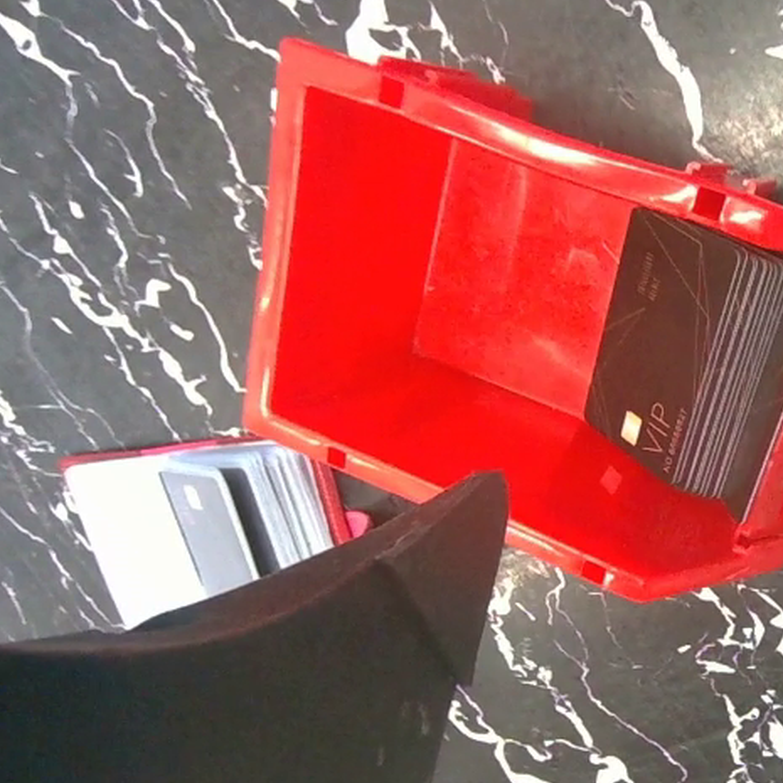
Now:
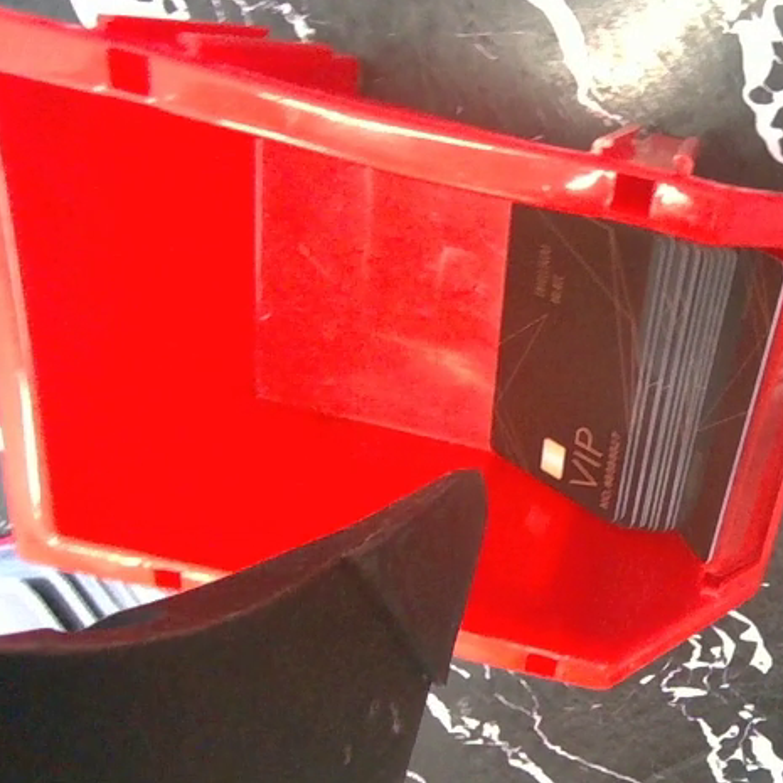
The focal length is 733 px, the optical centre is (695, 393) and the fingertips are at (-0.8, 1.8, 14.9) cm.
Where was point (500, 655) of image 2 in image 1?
[563, 557]
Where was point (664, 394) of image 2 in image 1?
[725, 380]
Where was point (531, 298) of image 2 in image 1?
[633, 295]
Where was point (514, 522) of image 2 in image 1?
[592, 479]
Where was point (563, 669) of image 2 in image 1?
[610, 578]
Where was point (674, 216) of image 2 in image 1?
[739, 223]
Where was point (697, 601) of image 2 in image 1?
[729, 555]
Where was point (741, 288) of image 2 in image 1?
out of view
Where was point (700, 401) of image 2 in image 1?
[753, 389]
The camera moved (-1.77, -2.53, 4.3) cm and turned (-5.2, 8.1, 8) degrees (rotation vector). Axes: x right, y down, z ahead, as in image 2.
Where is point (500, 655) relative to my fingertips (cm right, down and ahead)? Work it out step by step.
Same point in image 1: (563, 557)
Lens distortion: small
Corrected for the turn = (563, 557) rotated by (5.2, -8.1, -8) degrees = (476, 517)
Disparity in y = 517 - 655 = -138 px
Pixels from centre = 517 - 393 = 124 px
Depth = (focal length * move down - pixels from centre * move ahead) / disparity = (733 * (-2.53) - 124 * 4.3) / (-138) = (-1854.49 - 533.2) / (-138) = -2387.69 / (-138) = 17.3 cm
Right of the camera = (x - centre x) * depth / focal length = (500 - 695) * 17.3 / 733 = -4.6 cm
Down from the camera = (y - centre y) * depth / focal length = (655 - 393) * 17.3 / 733 = 6.2 cm
Offset = (right, down, depth) - fingertips = (-4.6, 6.2, 17.3) - (-0.8, 1.8, 14.9) = (-3.8, 4.4, 2.4) cm
If I closed now, would that point be between the fingertips? no
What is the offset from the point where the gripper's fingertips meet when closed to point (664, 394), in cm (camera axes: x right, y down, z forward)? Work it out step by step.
Same point in image 1: (725, 380)
Lens distortion: small
Corrected for the turn = (725, 380) rotated by (5.2, -8.1, -8) degrees = (614, 316)
Disparity in y = 316 - 394 = -78 px
Pixels from centre = 316 - 393 = -77 px
Depth = (focal length * move down - pixels from centre * move ahead) / disparity = (733 * (-2.53) - (-77) * 4.3) / (-78) = (-1854.49 - (-331.1)) / (-78) = -1523.39 / (-78) = 19.5 cm
Right of the camera = (x - centre x) * depth / focal length = (664 - 695) * 19.5 / 733 = -0.8 cm
Down from the camera = (y - centre y) * depth / focal length = (394 - 393) * 19.5 / 733 = 0.0 cm
Offset = (right, down, depth) - fingertips = (-0.8, 0.0, 19.5) - (-0.8, 1.8, 14.9) = (0.0, -1.8, 4.6) cm
If I closed now, would that point be between the fingertips? no
